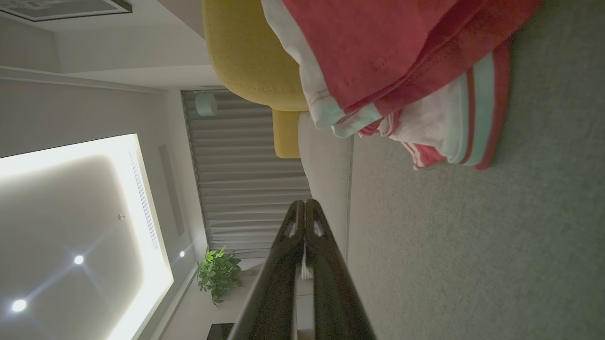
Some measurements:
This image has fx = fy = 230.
Checking: how far is pixel (550, 27) from pixel (364, 65) (m)?
Answer:
0.083 m
Compute the depth of pixel (529, 109) in camera coordinates. Give it in m.
Answer:
0.108 m
What's the depth of pixel (170, 66) in this frame (m)?
Answer:
1.689 m
Measured from the camera, is pixel (497, 228) farther than pixel (171, 187)?
Answer:
no
the depth at pixel (550, 27) (m)?
Answer:
0.095 m
How far off is pixel (372, 97) from whoever took this picture (m)?
Answer:
0.129 m
Tell me the distance between pixel (171, 187) and pixel (529, 109). Give it in m.
Answer:
4.256 m
how far away is pixel (364, 65) from the camera in this shot
Give it in m.
Answer:
0.130 m
